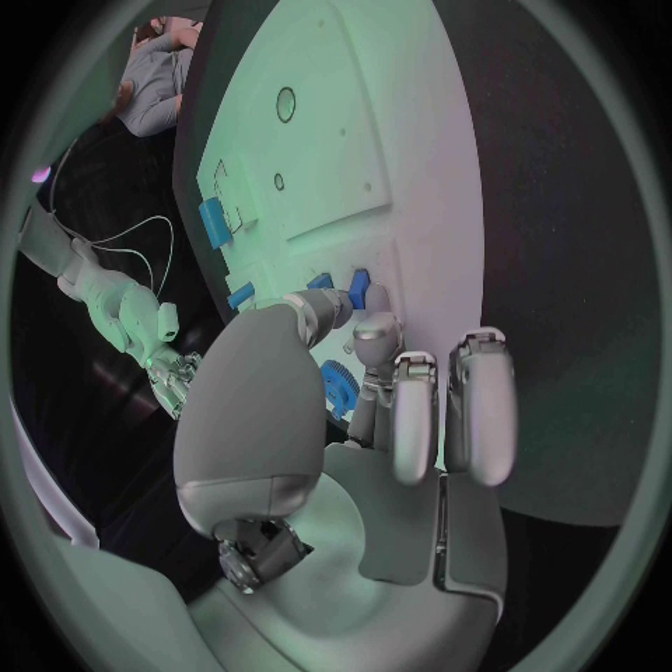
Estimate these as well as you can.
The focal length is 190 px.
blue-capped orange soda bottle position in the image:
no blue-capped orange soda bottle in this image
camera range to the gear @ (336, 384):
216 mm
